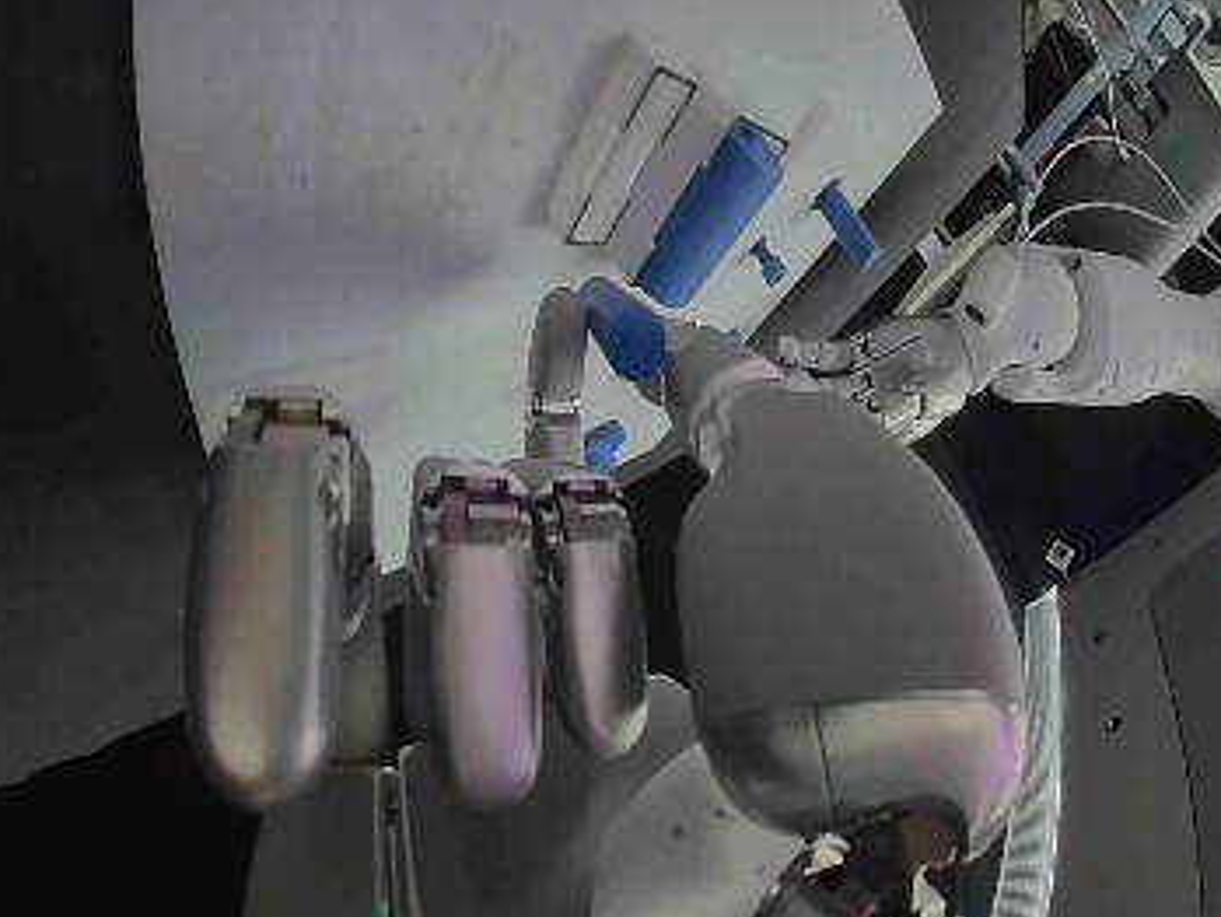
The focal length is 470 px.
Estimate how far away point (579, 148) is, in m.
0.133
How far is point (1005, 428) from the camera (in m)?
2.063
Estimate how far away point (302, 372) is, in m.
0.125
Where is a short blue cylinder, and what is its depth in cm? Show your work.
Location: (739, 176)
Opposite edges: (683, 196), (736, 235)
Size in the image = sqrt((736 - 683)**2 + (235 - 196)**2) = 66 px
True size ~ 2.2 cm
Depth = focal length * true size / size in the image = 470 * 2.2 / 66 = 15.7 cm
